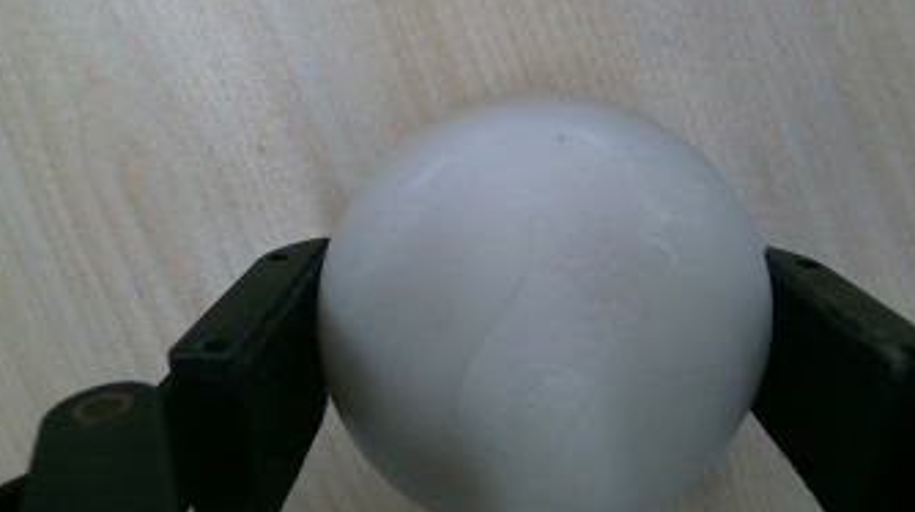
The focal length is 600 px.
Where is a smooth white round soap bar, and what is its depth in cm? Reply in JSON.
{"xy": [549, 299], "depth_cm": 7.3}
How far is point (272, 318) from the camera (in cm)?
7.4
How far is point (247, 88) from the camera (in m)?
0.112
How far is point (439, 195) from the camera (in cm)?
7.4
